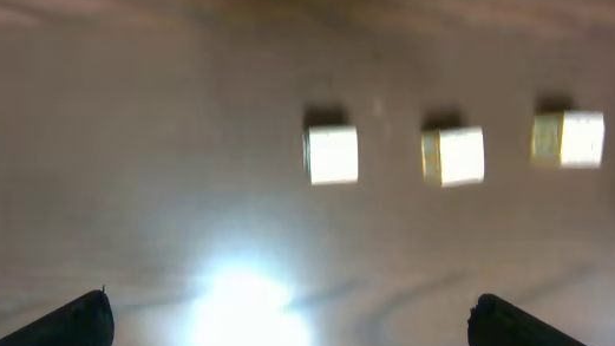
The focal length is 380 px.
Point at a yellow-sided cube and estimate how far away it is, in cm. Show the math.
Pixel: (452, 147)
Opposite edges: (423, 159), (483, 154)
Apparent size = √((483 − 423)² + (159 − 154)²) = 60 px
Actual size ≈ 3.9 cm
Distance = focal length × actual size ÷ apparent size = 380 × 3.9 ÷ 60 = 24.7 cm
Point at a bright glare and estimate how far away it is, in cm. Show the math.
Pixel: (250, 344)
Opposite edges: (194, 330), (307, 330)
Apparent size = 307 − 194 = 113 px
Actual size ≈ 8.3 cm
Distance = focal length × actual size ÷ apparent size = 380 × 8.3 ÷ 113 = 27.9 cm
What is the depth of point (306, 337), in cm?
28.7
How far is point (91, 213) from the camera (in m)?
0.257
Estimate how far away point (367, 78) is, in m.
0.266
